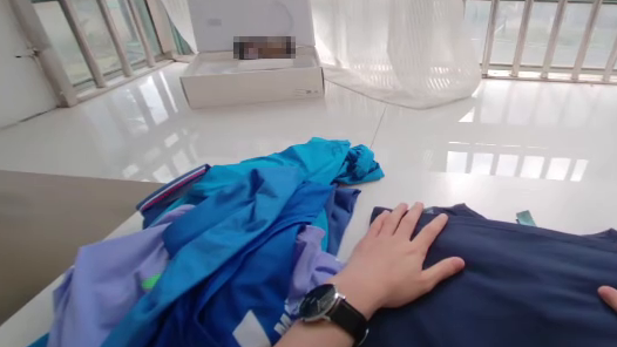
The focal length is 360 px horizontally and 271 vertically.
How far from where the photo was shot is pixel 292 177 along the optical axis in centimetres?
53.3

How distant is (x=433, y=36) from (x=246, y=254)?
873mm

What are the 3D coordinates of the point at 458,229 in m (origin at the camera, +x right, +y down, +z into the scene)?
(0.198, 0.101, 0.513)

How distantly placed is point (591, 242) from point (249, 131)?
4.367 ft

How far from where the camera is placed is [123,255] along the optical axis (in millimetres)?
518

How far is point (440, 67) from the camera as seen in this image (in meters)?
1.005

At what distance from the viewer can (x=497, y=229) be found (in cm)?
50.1

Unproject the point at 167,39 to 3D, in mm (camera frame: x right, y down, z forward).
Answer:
(-524, -637, 1389)

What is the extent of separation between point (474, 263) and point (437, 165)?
105.9cm

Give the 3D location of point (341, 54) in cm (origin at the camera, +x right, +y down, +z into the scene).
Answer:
(8.4, -49.0, 113.2)

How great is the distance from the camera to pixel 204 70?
1127 millimetres

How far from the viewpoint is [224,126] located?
62.55 inches

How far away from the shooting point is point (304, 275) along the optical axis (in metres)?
0.450

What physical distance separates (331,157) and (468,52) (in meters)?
0.654

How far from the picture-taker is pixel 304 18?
3.417ft

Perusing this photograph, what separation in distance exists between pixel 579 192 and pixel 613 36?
792 mm

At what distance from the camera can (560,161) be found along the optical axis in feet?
4.211

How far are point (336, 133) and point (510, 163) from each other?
27.69 inches
